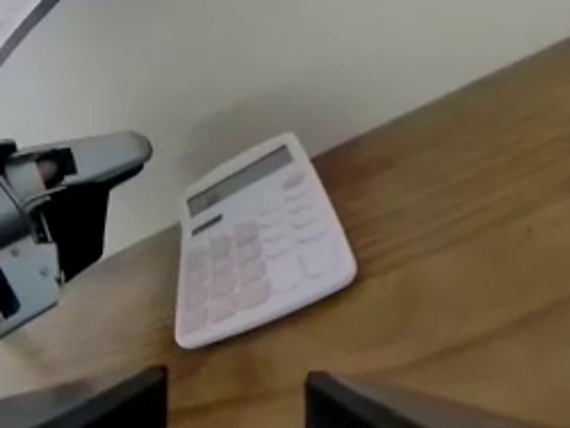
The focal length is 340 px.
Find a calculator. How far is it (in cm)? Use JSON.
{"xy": [258, 237], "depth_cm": 22.9}
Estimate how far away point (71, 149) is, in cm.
22.3
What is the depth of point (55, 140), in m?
0.35
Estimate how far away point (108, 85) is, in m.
0.31
